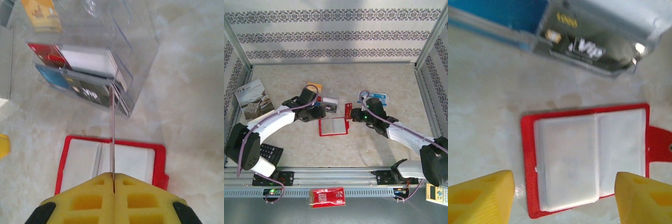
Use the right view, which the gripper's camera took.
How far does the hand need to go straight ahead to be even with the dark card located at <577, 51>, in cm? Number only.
10.1

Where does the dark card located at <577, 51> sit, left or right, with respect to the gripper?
right

